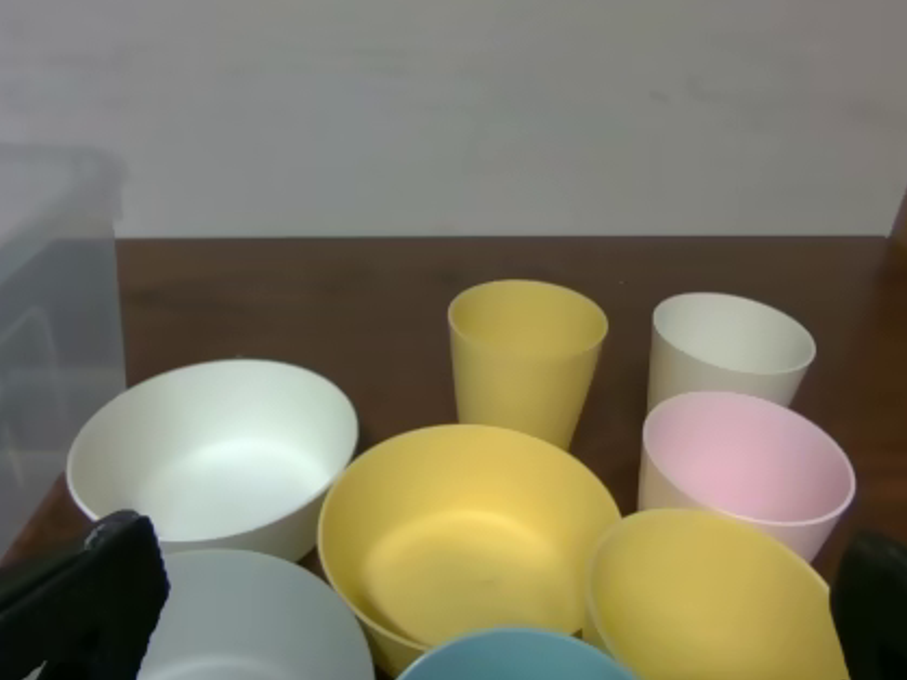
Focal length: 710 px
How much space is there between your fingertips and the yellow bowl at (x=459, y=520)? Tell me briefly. Around 9.6 in to the yellow bowl at (x=459, y=520).
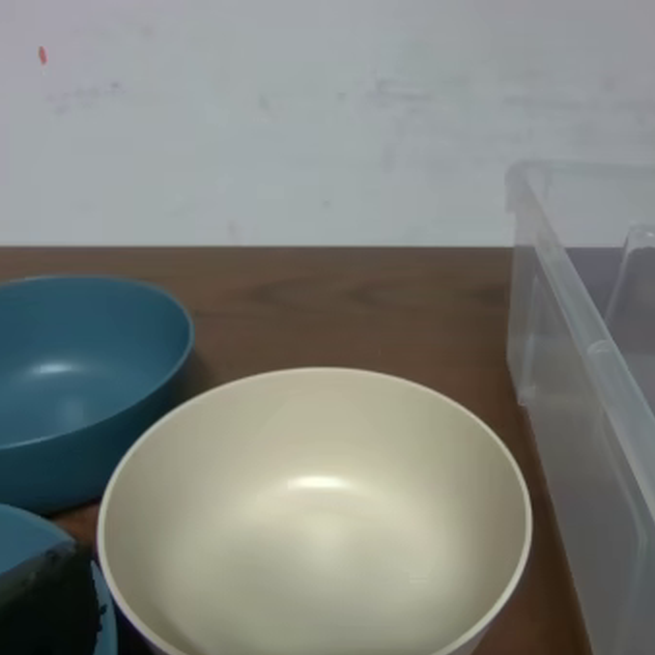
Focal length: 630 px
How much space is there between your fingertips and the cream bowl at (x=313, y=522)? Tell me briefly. Around 9.2 in to the cream bowl.
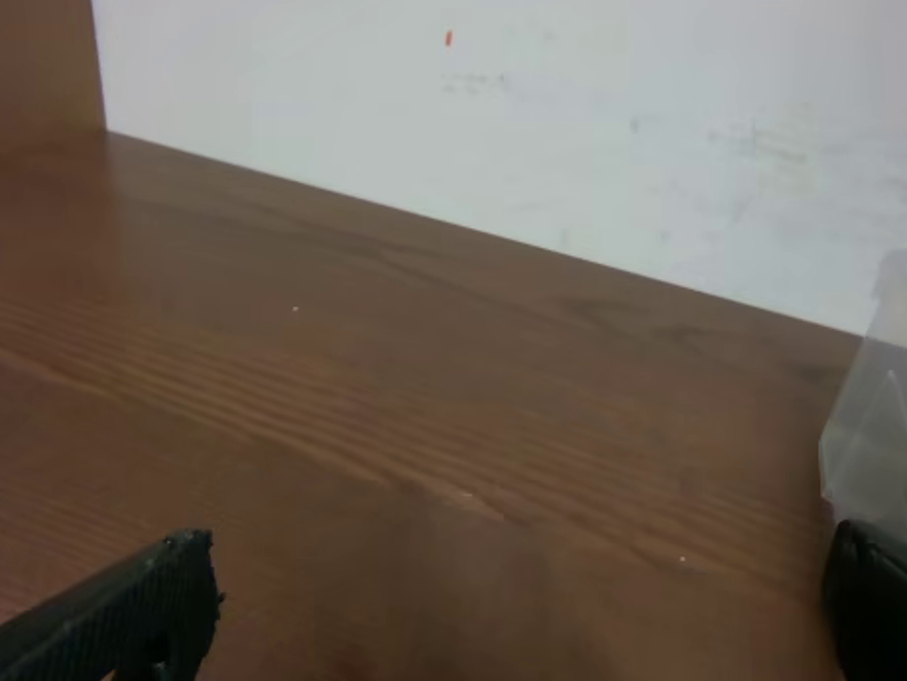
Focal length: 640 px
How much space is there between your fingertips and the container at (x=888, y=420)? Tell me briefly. Around 11.8 in to the container at (x=888, y=420).
